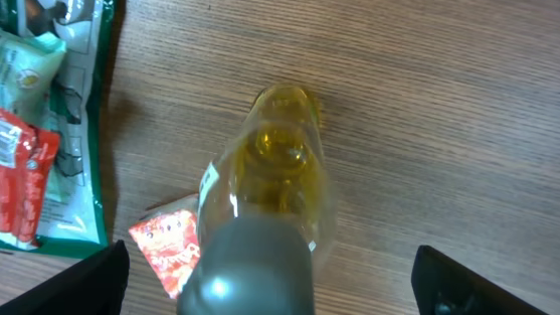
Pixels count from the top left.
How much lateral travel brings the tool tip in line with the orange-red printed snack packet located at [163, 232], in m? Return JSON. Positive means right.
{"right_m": -0.076}
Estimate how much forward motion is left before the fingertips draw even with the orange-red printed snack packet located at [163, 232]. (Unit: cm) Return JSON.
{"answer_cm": 10.8}
